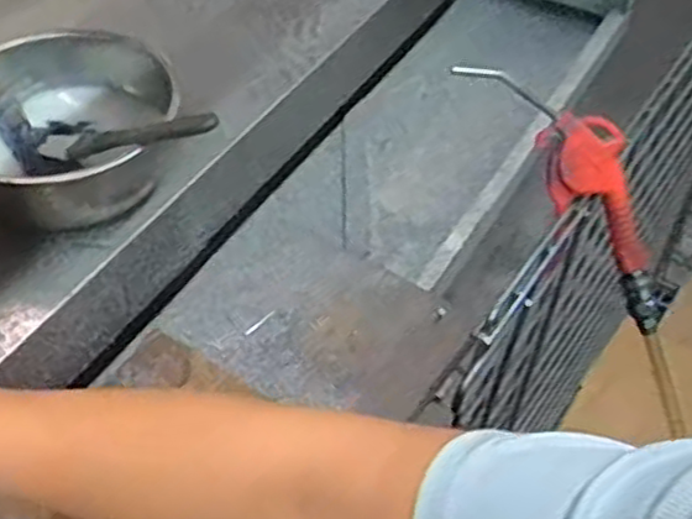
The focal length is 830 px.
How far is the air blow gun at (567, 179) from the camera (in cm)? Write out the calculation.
Opposite edges: (458, 65), (654, 334)
True size ≈ 26.0 cm
Size in the image = √((654 - 458)² + (334 - 65)²) = 333 px
Distance = focal length × true size / size in the image = 830 × 26.0 / 333 = 64.8 cm
